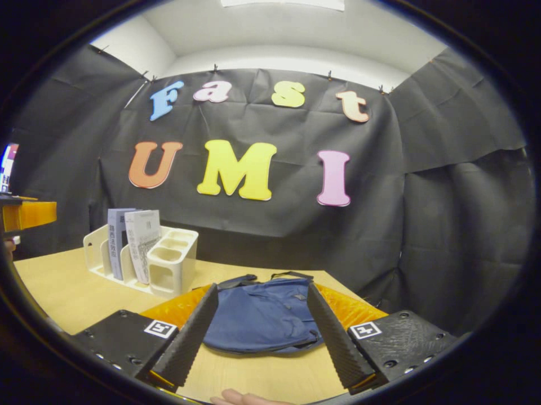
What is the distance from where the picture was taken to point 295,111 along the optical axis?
89.6 cm

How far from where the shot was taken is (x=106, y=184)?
716 millimetres

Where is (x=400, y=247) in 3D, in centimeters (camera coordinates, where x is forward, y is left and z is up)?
(75.7, -68.0, -24.2)

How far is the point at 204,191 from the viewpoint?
2.796 ft

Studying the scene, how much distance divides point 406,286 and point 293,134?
104.2 cm

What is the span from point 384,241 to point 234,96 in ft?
3.96

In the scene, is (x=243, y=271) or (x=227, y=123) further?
(x=227, y=123)

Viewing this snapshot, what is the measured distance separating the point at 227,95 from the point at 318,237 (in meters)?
1.03

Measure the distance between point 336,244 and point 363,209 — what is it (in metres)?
0.23

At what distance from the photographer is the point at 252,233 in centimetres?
81.5

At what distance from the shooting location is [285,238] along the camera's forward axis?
0.82 meters

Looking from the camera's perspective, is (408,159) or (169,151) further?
(169,151)

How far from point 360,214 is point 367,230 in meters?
0.10

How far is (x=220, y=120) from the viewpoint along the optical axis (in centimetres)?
89.1

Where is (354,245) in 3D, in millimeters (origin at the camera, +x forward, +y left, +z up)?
(805, -409, -224)

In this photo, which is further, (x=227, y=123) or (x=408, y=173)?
(x=227, y=123)

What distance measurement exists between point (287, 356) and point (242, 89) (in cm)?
133.7

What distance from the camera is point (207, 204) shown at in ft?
2.75

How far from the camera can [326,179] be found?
815 millimetres

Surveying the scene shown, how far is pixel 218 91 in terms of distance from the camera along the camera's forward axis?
3.010 ft

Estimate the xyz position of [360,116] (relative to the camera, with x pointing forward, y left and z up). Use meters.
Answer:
(0.864, -0.516, 0.567)
